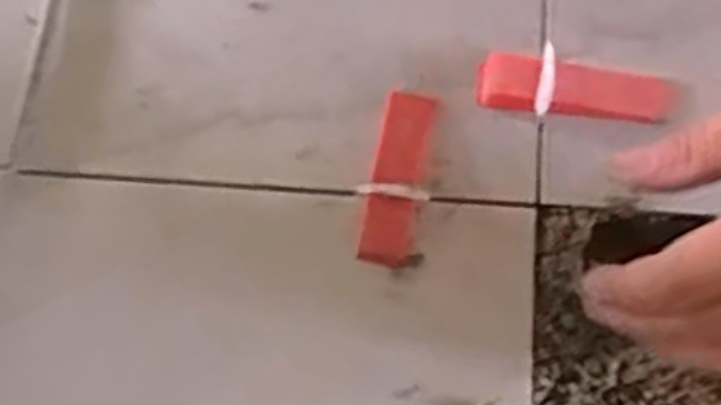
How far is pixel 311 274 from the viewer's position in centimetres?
41.4

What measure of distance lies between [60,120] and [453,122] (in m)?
0.17

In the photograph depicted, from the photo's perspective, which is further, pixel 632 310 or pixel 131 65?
pixel 131 65

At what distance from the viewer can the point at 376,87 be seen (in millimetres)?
434

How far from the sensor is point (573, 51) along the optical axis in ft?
1.43

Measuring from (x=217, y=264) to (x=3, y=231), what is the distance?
0.09 metres

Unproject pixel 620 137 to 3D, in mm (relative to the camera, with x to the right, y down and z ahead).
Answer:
(110, -27, 425)

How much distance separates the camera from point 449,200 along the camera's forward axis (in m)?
0.42

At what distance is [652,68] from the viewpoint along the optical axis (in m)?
0.43

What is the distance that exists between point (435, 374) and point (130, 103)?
6.81 inches

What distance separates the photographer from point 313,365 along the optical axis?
0.41m

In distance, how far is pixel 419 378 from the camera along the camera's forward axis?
40.3 cm

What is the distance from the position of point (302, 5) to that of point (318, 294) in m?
0.13

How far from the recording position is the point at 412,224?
0.41m

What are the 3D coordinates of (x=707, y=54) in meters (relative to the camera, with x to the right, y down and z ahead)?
(0.151, -0.064, 0.436)

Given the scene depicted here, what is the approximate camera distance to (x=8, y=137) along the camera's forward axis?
1.377 ft

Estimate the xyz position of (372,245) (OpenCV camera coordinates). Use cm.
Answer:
(0.5, 1.8, 40.9)

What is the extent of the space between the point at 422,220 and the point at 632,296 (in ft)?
0.30

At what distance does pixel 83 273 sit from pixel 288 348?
0.09 m
